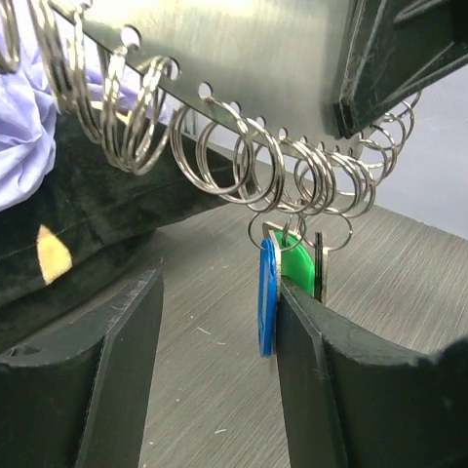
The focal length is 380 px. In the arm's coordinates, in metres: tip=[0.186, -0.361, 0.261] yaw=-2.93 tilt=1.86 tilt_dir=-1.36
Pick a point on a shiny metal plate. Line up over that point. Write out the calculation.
Shiny metal plate: pixel (267, 56)
Going straight down, the gripper lands: below the image
Gap right in the image ≈ 0.013 m
Gap up in the image ≈ -0.014 m, after correcting for the viewing angle (in raw pixels, the point is above the landing spot)
Image right, in the arm's axes = (cos(yaw), sin(yaw)) = (cos(-2.93), sin(-2.93)) = (-0.978, -0.210)
Image up, in the arm's axes = (-sin(yaw), cos(yaw)) = (0.210, -0.978)
Move = gap right × image right + gap up × image up = 0.013 × (-0.978, -0.210) + (-0.014) × (0.210, -0.978) = (-0.016, 0.011) m
New position = tip + move = (0.186, -0.361) + (-0.016, 0.011) = (0.170, -0.350) m
Length of the move = √((-0.016)² + 0.011²) = 0.019 m
Lined up to begin with (within 0.02 m)? 0.019 < 0.02, so yes
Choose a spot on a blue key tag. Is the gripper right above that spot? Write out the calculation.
Blue key tag: pixel (274, 257)
Going straight down, the gripper lands: below the image
Gap right in the image ≈ 0.019 m
Gap up in the image ≈ -0.014 m, after correcting for the viewing angle (in raw pixels, the point is above the landing spot)
Image right, in the arm's axes = (cos(yaw), sin(yaw)) = (cos(-2.93), sin(-2.93)) = (-0.978, -0.210)
Image up, in the arm's axes = (-sin(yaw), cos(yaw)) = (0.210, -0.978)
Move = gap right × image right + gap up × image up = 0.019 × (-0.978, -0.210) + (-0.014) × (0.210, -0.978) = (-0.022, 0.010) m
New position = tip + move = (0.186, -0.361) + (-0.022, 0.010) = (0.164, -0.351) m
Length of the move = √((-0.022)² + 0.010²) = 0.024 m
Lined up (within 0.02 m)? 0.024 ≥ 0.02, so no
